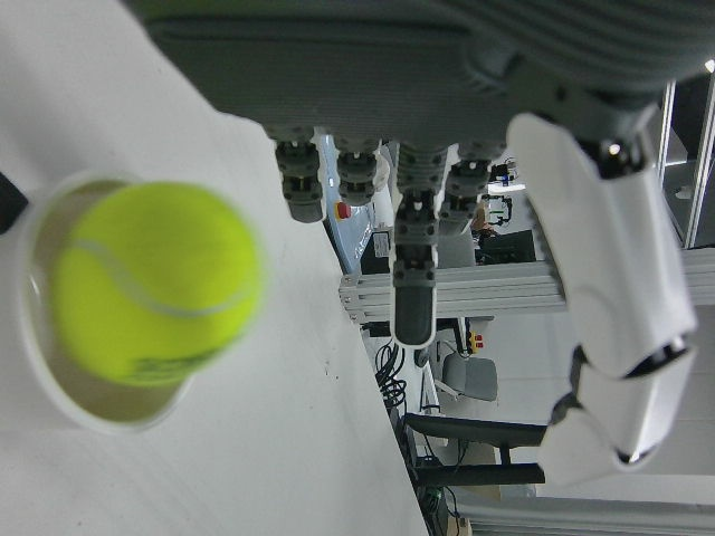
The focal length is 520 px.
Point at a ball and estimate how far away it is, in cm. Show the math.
Position in the image: (158, 274)
Edges: (68, 356), (234, 210)
Apparent span = √((234 − 68)² + (356 − 210)²) = 221 px
True span ≈ 7.6 cm
Distance = focal length × true span / apparent span = 520 × 7.6 / 221 = 17.9 cm
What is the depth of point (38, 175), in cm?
25.6
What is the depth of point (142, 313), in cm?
16.7
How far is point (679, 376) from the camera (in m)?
0.098
